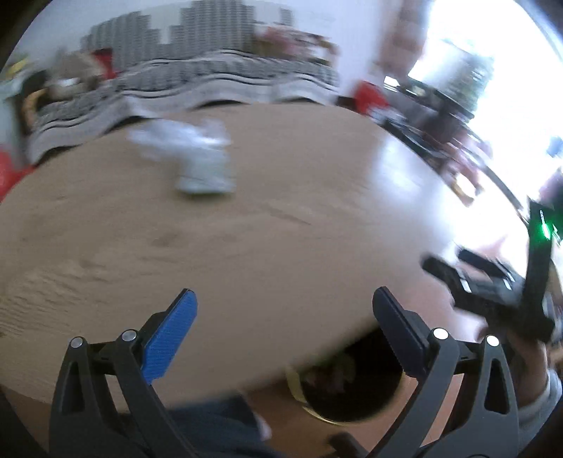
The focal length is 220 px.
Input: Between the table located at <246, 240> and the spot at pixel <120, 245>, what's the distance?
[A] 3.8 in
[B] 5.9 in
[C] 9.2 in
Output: B
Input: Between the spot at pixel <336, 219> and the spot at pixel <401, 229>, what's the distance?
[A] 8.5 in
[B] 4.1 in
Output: B
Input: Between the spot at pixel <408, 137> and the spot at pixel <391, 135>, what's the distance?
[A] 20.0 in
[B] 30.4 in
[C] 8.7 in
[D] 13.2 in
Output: B
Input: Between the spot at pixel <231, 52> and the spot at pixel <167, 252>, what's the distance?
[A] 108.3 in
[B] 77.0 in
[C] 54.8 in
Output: C
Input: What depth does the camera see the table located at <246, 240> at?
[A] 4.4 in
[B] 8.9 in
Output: B
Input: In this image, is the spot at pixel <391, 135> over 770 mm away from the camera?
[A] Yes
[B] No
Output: B
